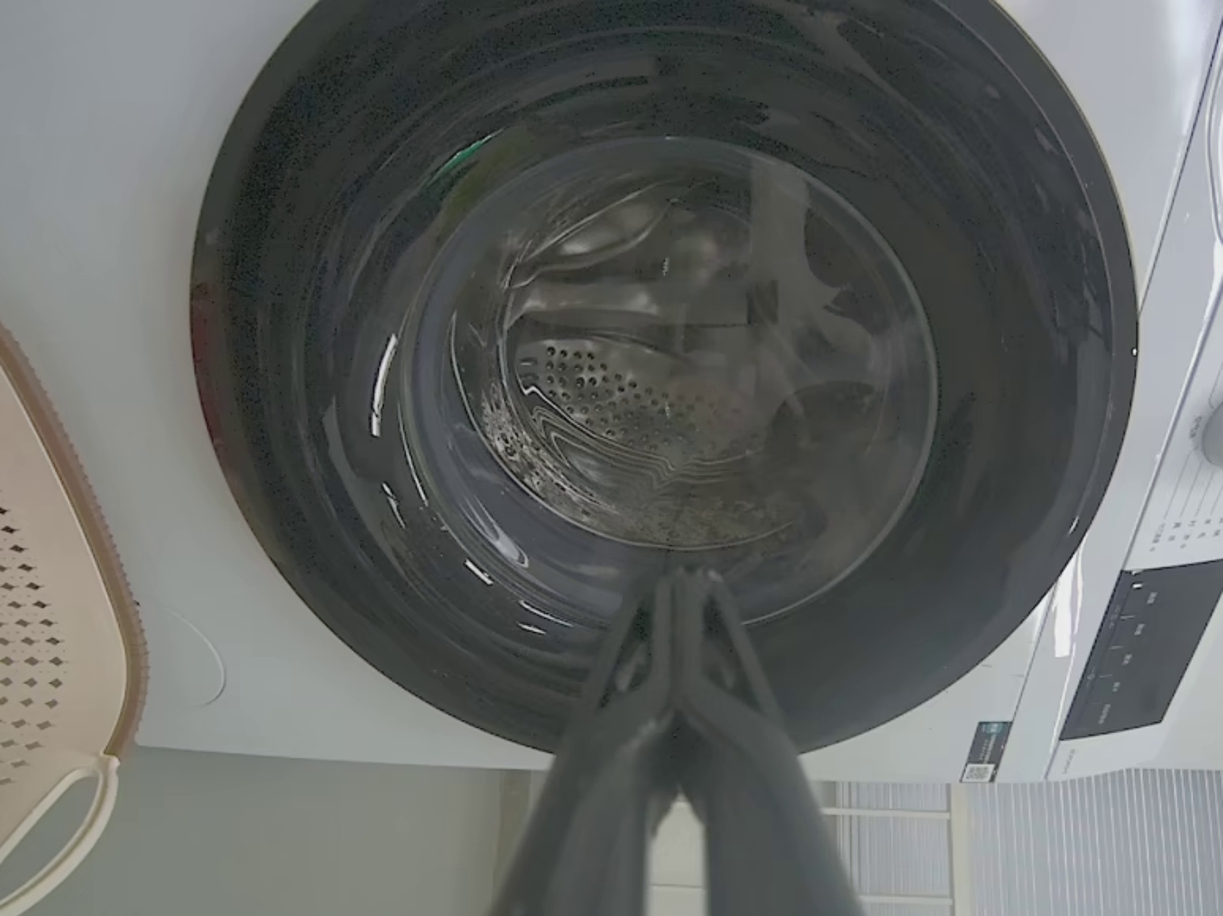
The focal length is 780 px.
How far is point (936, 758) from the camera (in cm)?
59.4
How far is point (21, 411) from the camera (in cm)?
40.9
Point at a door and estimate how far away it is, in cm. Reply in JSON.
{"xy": [316, 394], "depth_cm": 42.9}
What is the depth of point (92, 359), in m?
0.451
